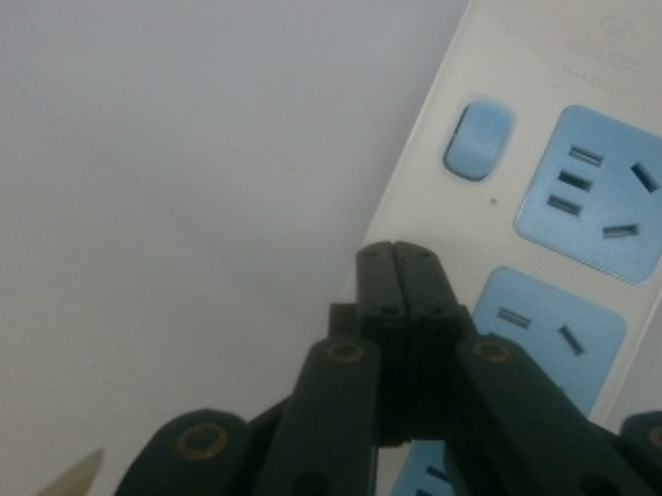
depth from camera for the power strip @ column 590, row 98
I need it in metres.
0.107 metres, roughly.
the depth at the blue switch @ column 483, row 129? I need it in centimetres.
Its depth is about 10.9 centimetres.
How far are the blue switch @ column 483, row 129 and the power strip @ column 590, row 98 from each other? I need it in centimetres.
The distance is about 2.6 centimetres.
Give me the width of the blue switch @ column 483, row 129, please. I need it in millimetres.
Around 12 millimetres across.
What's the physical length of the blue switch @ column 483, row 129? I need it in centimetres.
Looks like 1.9 centimetres.
